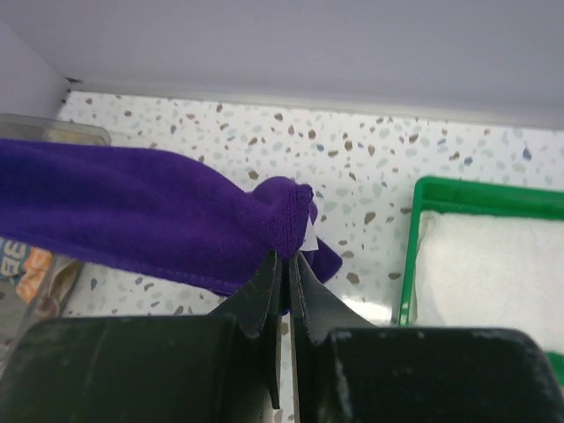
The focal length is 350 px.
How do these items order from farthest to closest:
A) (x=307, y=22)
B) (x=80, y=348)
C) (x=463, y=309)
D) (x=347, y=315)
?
(x=307, y=22), (x=463, y=309), (x=347, y=315), (x=80, y=348)

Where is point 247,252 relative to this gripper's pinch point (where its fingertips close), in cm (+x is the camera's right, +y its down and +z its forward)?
(-1.7, -0.3, 0.0)

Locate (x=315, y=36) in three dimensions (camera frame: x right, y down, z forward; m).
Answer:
(0.042, -0.283, 0.541)

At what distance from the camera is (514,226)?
1.632ft

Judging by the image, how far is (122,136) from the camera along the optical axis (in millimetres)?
715

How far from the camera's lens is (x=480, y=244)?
49.6 centimetres

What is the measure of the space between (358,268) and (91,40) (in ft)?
2.19

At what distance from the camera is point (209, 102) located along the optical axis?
2.310 ft

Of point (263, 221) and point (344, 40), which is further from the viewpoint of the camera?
point (344, 40)

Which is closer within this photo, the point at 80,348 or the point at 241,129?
the point at 80,348

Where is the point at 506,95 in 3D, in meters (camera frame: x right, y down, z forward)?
(0.356, -0.199, 0.561)

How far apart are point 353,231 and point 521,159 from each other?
0.29 metres

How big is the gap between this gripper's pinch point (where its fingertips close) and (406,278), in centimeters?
35.8

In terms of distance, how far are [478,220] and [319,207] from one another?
9.51 inches

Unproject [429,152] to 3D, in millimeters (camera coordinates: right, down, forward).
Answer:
(237, -109, 582)

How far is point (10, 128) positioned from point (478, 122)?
88.3 cm

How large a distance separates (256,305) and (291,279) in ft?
0.08

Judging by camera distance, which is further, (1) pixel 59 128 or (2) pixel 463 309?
(1) pixel 59 128

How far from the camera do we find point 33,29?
0.68 m

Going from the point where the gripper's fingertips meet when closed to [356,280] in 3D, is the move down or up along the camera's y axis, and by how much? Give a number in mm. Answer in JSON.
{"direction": "down", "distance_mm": 80}

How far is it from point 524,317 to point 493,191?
0.568 feet

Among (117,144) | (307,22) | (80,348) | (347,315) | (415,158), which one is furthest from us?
(117,144)

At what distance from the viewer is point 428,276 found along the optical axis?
19.22 inches

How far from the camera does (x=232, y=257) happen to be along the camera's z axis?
0.496 ft

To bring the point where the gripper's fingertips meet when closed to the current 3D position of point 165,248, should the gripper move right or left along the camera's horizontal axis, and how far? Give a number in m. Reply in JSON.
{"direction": "left", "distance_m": 0.054}

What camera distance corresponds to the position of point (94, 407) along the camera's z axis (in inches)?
1.13

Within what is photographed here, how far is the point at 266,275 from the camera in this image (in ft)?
0.37
